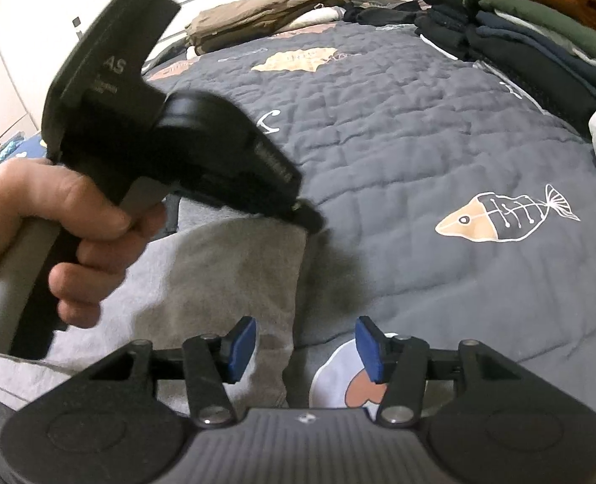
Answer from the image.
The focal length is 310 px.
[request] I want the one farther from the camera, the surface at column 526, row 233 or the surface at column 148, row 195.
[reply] The surface at column 526, row 233 is farther.
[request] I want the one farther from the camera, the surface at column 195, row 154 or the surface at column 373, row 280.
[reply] The surface at column 373, row 280 is farther.
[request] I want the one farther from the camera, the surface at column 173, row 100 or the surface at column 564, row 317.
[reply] The surface at column 564, row 317 is farther.
